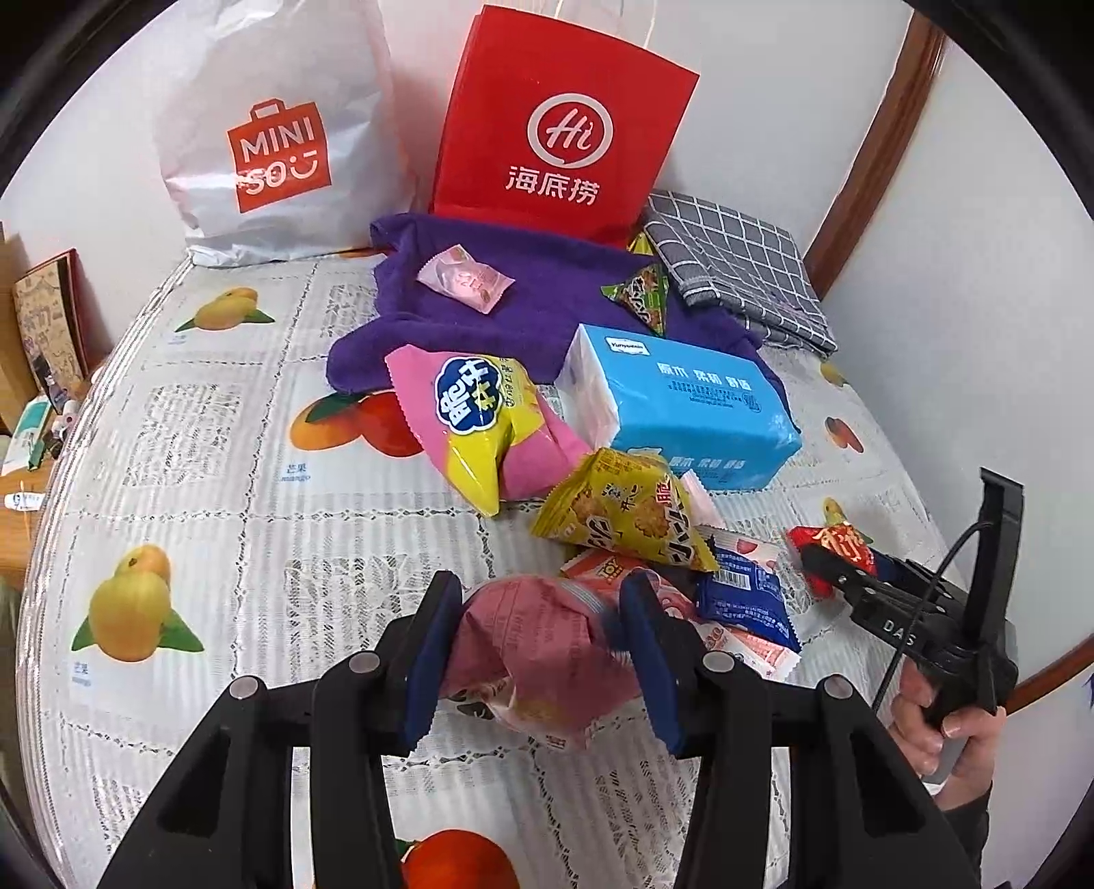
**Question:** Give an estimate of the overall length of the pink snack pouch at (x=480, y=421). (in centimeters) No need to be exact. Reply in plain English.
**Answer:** The maximum extent of the pink snack pouch at (x=480, y=421) is roughly 9 centimeters.

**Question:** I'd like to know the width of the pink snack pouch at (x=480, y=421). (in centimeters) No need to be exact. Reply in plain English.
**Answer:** The width across the pink snack pouch at (x=480, y=421) works out to 6 centimeters.

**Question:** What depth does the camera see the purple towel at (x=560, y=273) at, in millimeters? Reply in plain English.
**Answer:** The purple towel at (x=560, y=273) lies at roughly 400 millimeters from the camera.

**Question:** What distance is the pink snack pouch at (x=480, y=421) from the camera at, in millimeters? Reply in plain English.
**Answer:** From where the picture was taken, the pink snack pouch at (x=480, y=421) is about 185 millimeters away.

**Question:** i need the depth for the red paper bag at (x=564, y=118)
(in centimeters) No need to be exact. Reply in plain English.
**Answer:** The distance between the lens and the red paper bag at (x=564, y=118) is 29 centimeters.

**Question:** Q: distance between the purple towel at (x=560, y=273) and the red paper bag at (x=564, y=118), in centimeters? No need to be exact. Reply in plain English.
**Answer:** The 3D distance between the purple towel at (x=560, y=273) and the red paper bag at (x=564, y=118) comes to 17 centimeters.

